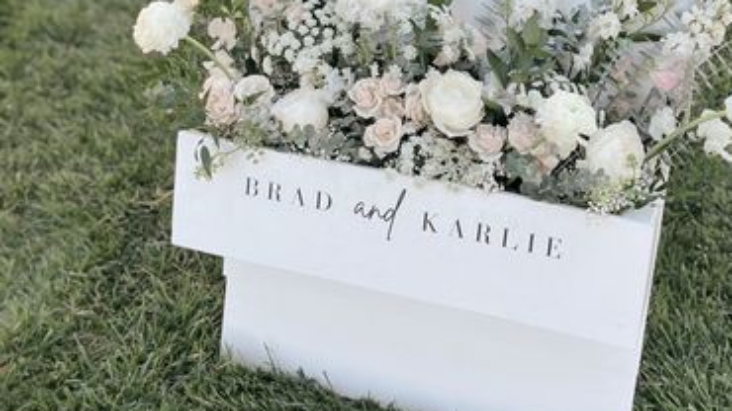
[request] Which of the two, the floral arrangement or point (4, 101), is further from the camera?
[reply] point (4, 101)
[request] Please tell me the depth of the green stem at (683, 131) as seen from the camera. Give it in metres.
[reply] 1.82
[request] Can you tell me which is farther away, point (258, 52) or point (709, 208)?
[reply] point (709, 208)
[request] what depth is point (127, 153) at
Give it in metres.
[reply] 2.58
[request] From where this photo was taken, how far away is the flower box stand? Give it in metres.
[reply] 1.86
[request] Checking: how far is point (258, 52) from the floral arrangement at (454, 68)? Give it in metres.
[reply] 0.27
[request] What's the as-the-crow-flies distance from the green stem at (683, 131) to the flower box stand at (430, 295)? Give it in metres.
[reply] 0.39
